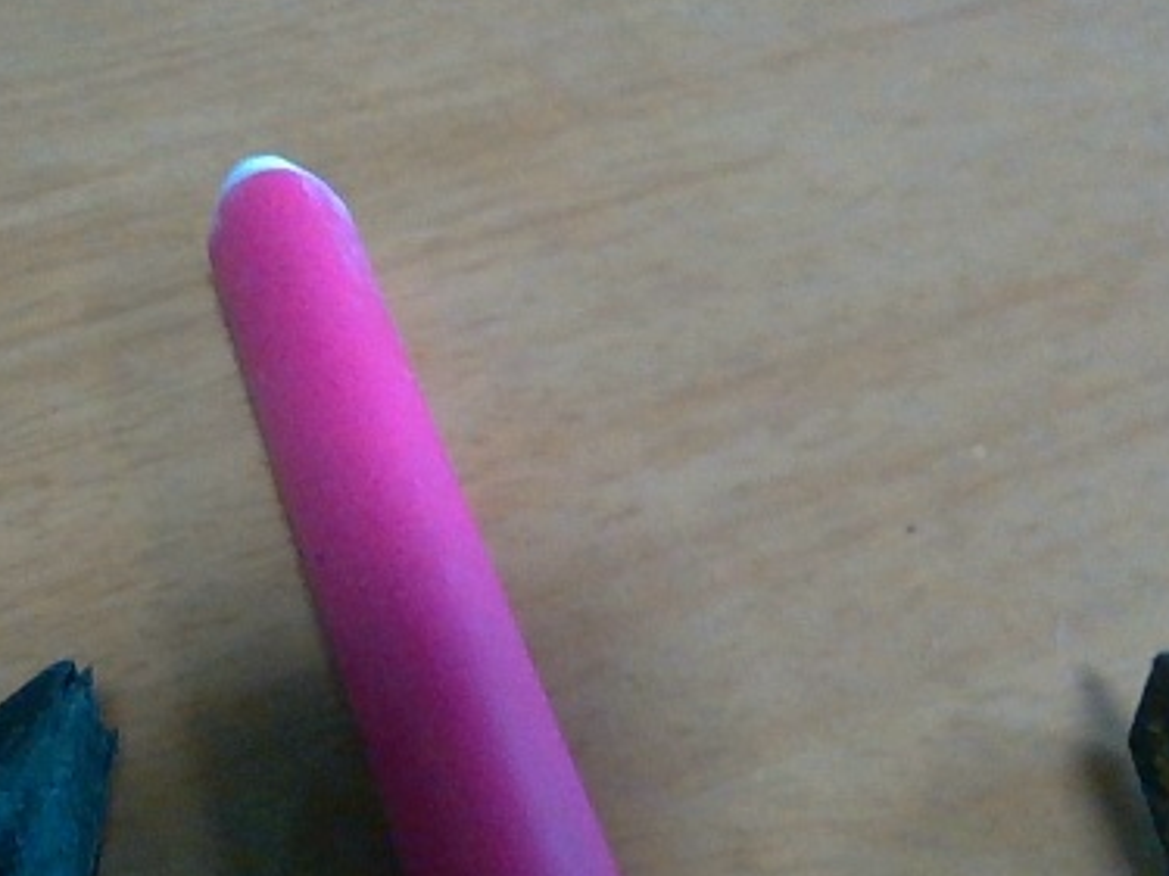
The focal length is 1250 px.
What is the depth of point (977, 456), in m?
0.124
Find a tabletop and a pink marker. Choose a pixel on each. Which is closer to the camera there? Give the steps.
Tabletop: at (889, 85), depth ≈ 16.0 cm
Pink marker: at (425, 709), depth ≈ 9.6 cm
Comparison: 9.6 < 16.0
Answer: pink marker
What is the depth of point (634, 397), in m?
0.129
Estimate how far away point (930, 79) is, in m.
0.160
